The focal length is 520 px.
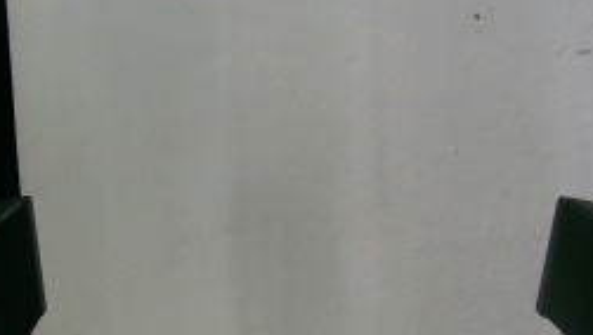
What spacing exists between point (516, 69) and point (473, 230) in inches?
2.46

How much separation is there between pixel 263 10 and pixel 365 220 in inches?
3.57

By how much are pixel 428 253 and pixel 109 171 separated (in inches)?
5.03

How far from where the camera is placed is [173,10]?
0.202 m

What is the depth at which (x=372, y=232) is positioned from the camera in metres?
0.199

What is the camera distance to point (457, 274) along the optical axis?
0.653 feet

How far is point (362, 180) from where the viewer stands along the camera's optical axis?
0.657 ft

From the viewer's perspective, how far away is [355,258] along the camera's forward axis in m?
0.199

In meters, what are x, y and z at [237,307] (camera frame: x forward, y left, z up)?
(0.197, 0.023, -0.055)

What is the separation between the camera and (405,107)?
20.2 centimetres

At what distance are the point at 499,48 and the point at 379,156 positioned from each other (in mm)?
61

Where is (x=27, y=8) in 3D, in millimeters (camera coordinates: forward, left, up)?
(202, 111, 66)

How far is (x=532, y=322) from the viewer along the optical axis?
19.9 cm

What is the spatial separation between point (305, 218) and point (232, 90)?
57 mm

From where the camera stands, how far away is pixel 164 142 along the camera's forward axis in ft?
0.654

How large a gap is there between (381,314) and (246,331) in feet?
0.170

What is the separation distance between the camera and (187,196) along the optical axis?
0.651ft

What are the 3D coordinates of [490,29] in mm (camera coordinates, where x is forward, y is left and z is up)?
(204, -72, 52)
